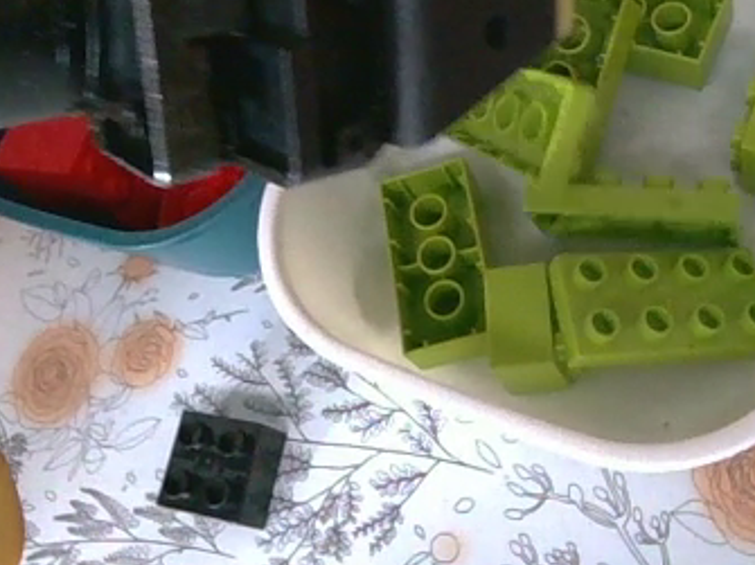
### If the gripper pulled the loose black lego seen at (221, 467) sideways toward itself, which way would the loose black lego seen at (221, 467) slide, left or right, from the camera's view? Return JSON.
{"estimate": "right"}

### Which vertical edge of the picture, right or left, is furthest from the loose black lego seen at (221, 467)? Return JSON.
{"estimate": "right"}

